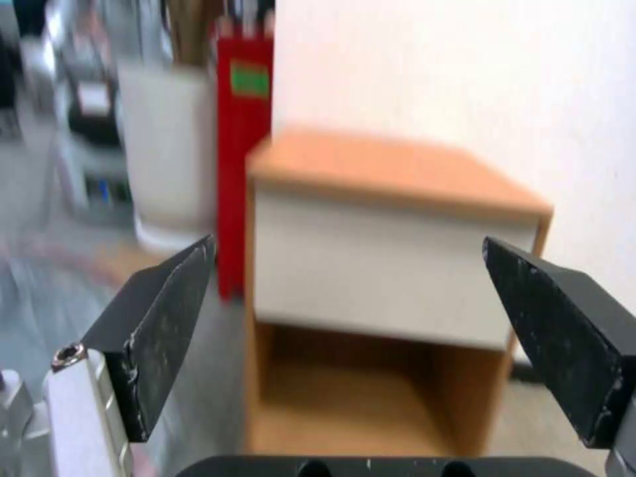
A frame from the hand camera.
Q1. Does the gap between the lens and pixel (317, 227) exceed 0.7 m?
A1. no

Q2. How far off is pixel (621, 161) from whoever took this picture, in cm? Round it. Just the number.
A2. 72

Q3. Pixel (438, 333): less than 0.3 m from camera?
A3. no

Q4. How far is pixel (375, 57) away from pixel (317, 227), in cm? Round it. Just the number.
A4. 41

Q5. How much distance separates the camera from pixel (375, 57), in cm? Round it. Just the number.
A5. 69

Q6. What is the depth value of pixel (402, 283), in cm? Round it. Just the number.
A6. 44

